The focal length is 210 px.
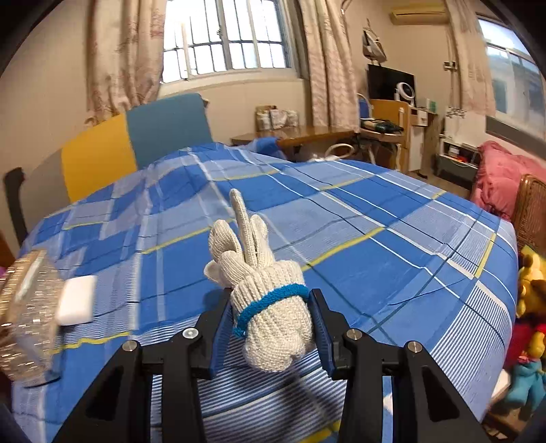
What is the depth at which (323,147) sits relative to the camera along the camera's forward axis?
97.4cm

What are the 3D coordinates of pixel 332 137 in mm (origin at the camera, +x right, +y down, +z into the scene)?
(304, -496, 919)

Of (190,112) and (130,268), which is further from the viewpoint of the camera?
(190,112)

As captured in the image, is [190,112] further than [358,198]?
Yes

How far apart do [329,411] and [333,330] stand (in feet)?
0.273

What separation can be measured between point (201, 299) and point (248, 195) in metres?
0.248

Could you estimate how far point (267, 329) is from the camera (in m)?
0.091

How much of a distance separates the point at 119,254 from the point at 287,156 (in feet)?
2.483

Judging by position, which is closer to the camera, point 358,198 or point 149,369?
point 149,369

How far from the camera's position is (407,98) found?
56.16 inches

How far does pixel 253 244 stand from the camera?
124mm

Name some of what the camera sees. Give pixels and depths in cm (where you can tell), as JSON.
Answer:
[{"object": "glittery tissue box", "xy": [24, 307]}, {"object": "blue cuff band", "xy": [273, 297]}, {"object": "blue plaid tablecloth", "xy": [358, 245], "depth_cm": 24.8}, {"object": "white block", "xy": [77, 299]}]

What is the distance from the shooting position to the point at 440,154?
1.683 m

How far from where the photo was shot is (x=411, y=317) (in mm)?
148

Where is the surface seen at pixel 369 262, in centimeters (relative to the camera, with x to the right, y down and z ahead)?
(11.2, 2.8, 22.0)

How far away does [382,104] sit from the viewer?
1.500 metres

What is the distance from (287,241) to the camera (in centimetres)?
27.7

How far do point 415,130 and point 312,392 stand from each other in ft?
7.295
